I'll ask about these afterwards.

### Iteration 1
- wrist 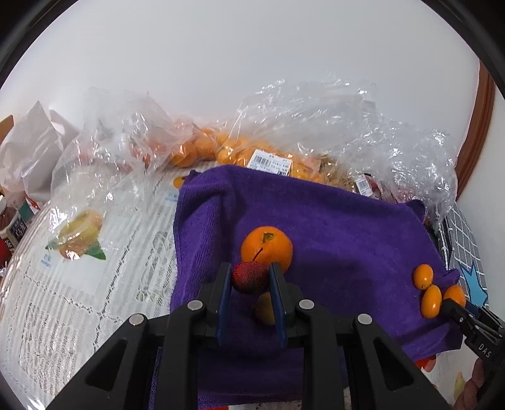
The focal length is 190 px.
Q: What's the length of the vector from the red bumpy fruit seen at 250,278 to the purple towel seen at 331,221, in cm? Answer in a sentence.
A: The red bumpy fruit seen at 250,278 and the purple towel seen at 331,221 sit about 16.8 cm from each other.

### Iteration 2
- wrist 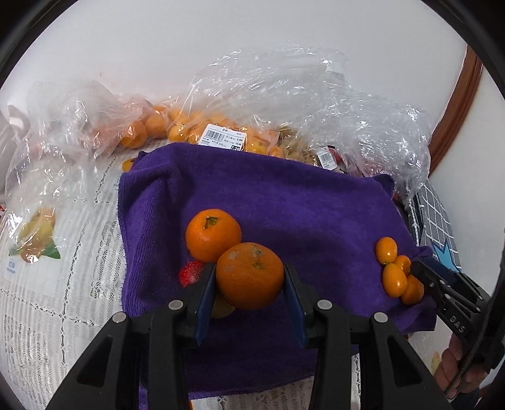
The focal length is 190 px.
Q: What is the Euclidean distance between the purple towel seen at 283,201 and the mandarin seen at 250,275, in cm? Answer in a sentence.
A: The Euclidean distance from the purple towel seen at 283,201 to the mandarin seen at 250,275 measures 14.2 cm.
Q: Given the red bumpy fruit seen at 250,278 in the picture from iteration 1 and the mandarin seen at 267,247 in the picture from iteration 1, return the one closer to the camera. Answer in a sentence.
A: For the red bumpy fruit seen at 250,278 in the picture from iteration 1 versus the mandarin seen at 267,247 in the picture from iteration 1, closer to the camera is the red bumpy fruit.
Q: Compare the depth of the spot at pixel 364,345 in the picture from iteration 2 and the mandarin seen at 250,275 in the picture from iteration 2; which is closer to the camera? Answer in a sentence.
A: Of the spot at pixel 364,345 in the picture from iteration 2 and the mandarin seen at 250,275 in the picture from iteration 2, the one in front from the camera's view is the spot at pixel 364,345 in the picture from iteration 2.
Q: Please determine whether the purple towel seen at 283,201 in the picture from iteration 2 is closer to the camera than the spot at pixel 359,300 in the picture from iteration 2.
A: no
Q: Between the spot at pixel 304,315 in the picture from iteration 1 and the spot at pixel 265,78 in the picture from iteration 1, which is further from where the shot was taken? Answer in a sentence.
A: Of the spot at pixel 265,78 in the picture from iteration 1 and the spot at pixel 304,315 in the picture from iteration 1, the more remote from the camera is the spot at pixel 265,78 in the picture from iteration 1.
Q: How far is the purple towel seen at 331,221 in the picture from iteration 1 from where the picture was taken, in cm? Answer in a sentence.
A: The purple towel seen at 331,221 in the picture from iteration 1 lies at roughly 23.7 cm from the camera.
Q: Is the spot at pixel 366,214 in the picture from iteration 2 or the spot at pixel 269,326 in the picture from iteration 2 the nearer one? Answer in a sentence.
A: Between the spot at pixel 366,214 in the picture from iteration 2 and the spot at pixel 269,326 in the picture from iteration 2, the lens is nearest to the spot at pixel 269,326 in the picture from iteration 2.
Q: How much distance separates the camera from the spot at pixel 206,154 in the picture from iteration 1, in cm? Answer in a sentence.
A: The image puts the spot at pixel 206,154 in the picture from iteration 1 at a depth of 28.2 cm.
